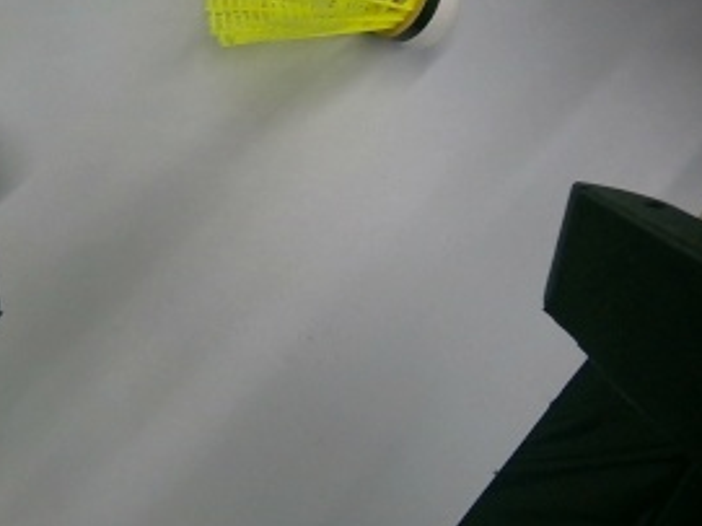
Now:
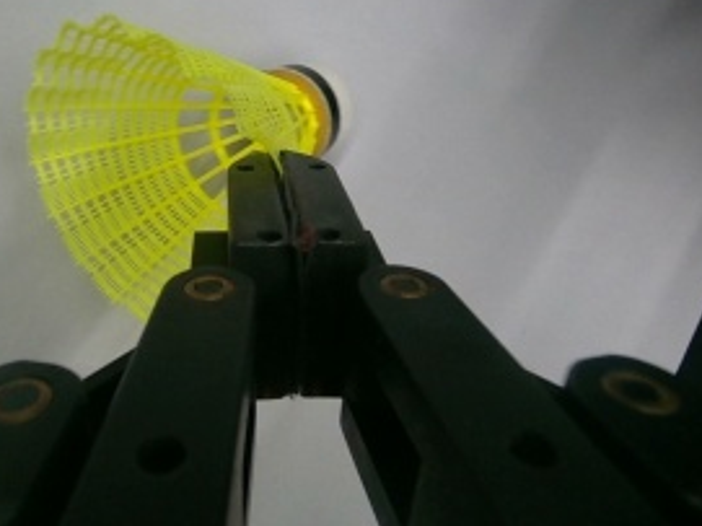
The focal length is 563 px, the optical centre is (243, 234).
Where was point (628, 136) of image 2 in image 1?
[642, 66]
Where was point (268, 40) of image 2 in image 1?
out of view
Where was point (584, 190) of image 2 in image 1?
[593, 103]
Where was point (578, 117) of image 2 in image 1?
[600, 40]
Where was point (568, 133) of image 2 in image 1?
[589, 51]
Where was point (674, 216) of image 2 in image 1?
[671, 147]
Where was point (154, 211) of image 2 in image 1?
[234, 21]
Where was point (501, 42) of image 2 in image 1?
out of view
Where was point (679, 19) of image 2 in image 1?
out of view
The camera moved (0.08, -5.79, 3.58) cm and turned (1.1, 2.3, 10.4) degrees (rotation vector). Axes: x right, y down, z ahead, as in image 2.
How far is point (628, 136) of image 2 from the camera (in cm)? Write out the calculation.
Same point in image 1: (642, 66)
Lens distortion: small
Corrected for the turn = (642, 66) rotated by (-1.1, -2.3, -10.4) degrees = (572, 17)
Parallax in y = 17 - 136 = -119 px
Pixels from centre = 17 - 234 = -217 px
Depth = (focal length * move down - pixels from centre * move ahead) / parallax = (563 * (-5.79) - (-217) * 3.58) / (-119) = (-3259.77 - (-776.86)) / (-119) = -2482.91 / (-119) = 20.9 cm
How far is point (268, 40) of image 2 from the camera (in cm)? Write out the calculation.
Same point in image 1: out of view, so can't triangulate
Depth ≈ 16.5 cm
